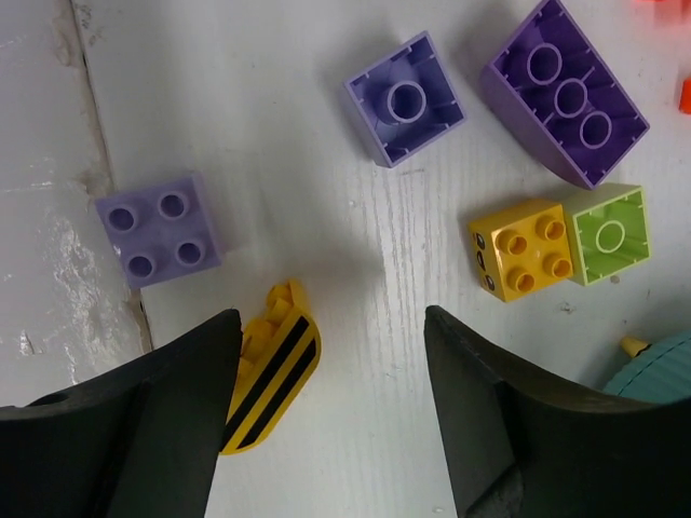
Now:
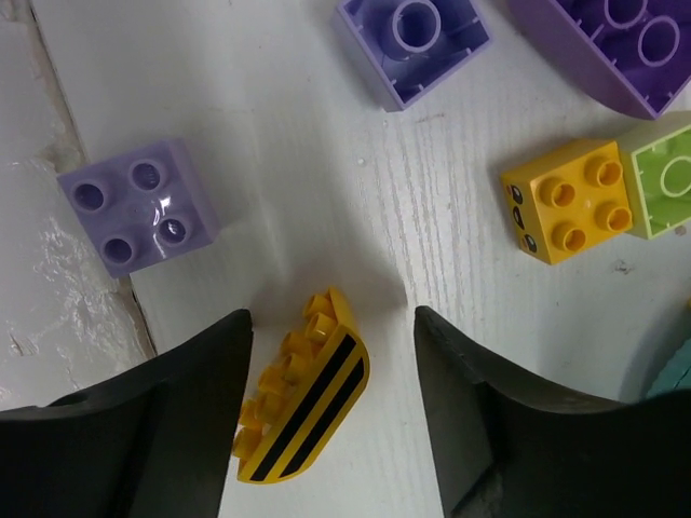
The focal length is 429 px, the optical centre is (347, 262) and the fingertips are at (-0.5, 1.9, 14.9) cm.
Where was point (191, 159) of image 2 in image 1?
[207, 191]
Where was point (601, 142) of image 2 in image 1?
[550, 204]
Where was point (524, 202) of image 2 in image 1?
[486, 248]
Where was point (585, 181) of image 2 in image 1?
[536, 235]
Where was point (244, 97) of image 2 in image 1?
[257, 142]
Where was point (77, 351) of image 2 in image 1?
[84, 352]
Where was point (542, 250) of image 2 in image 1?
[499, 289]
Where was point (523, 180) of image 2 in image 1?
[486, 230]
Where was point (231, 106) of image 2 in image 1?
[245, 149]
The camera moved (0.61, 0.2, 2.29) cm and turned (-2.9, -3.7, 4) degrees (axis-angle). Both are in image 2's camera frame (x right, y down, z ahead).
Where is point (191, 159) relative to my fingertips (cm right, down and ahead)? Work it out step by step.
Match in image 1: (207, 191)
Lens distortion: small
Corrected for the turn = (207, 191) rotated by (2.9, 3.7, -4) degrees = (231, 179)
Disparity in x = 231 - 191 = 40 px
Pixels from centre = 231 - 347 = -116 px
Depth = (focal length * move right - pixels from centre * move ahead) / disparity = (429 * 0.61 - (-116) * 2.29) / 40 = (261.69 - (-265.64)) / 40 = 527.33 / 40 = 13.2 cm
Right of the camera = (x - centre x) * depth / focal length = (191 - 347) * 13.2 / 429 = -4.8 cm
Down from the camera = (y - centre y) * depth / focal length = (159 - 262) * 13.2 / 429 = -3.2 cm
From the fingertips = (right, down, depth) - fingertips = (-4.8, -3.2, 13.2) - (-0.5, 1.9, 14.9) = (-4.3, -5.1, -1.7) cm
If I closed now, would that point be between the fingertips? no
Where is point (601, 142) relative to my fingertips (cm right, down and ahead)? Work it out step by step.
Match in image 1: (550, 204)
Lens distortion: small
Corrected for the turn = (550, 204) rotated by (2.9, 3.7, -4) degrees = (582, 164)
Disparity in y = 164 - 142 = 22 px
Pixels from centre = 164 - 262 = -98 px
Depth = (focal length * move down - pixels from centre * move ahead) / disparity = (429 * 0.2 - (-98) * 2.29) / 22 = (85.8 - (-224.42)) / 22 = 310.22 / 22 = 14.1 cm
Right of the camera: about 8.5 cm
Down from the camera: about -4.0 cm
From the fingertips = (right, down, depth) - fingertips = (8.5, -4.0, 14.1) - (-0.5, 1.9, 14.9) = (9.0, -5.9, -0.8) cm
If I closed now, would that point be between the fingertips? no
